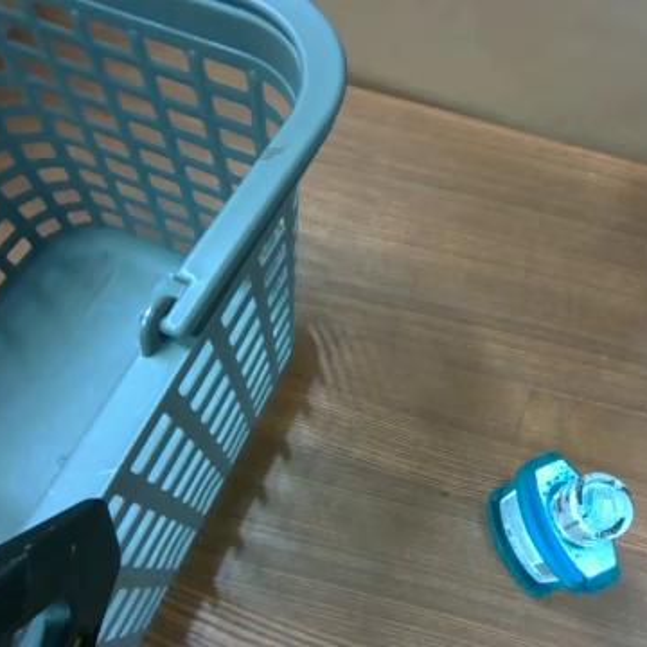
Input: Compared with the jaws, is the mouthwash bottle on the left or the right?
Output: The answer is right.
Input: How far in front of the end effector tip, along its axis, is the mouthwash bottle in centimetres?
Output: The mouthwash bottle: 16 cm.
